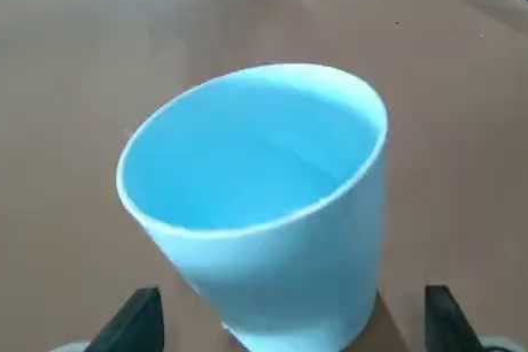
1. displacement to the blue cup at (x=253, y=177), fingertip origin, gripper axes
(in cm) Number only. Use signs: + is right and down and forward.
(-1.8, -3.5, 2.0)
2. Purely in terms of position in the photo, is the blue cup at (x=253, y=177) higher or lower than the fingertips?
higher
